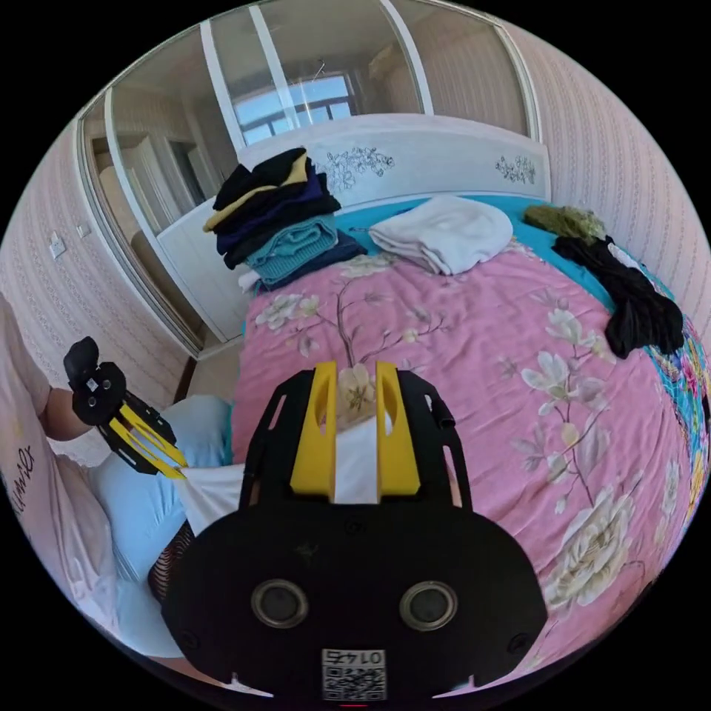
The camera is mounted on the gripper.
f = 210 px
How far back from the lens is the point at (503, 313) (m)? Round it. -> 0.35 m
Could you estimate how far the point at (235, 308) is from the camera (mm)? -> 1370 mm
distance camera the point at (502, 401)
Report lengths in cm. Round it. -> 26 cm
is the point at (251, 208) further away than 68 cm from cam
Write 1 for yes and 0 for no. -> 0
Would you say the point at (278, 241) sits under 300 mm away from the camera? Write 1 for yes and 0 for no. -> 0
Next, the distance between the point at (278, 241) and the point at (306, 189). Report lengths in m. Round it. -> 0.16 m
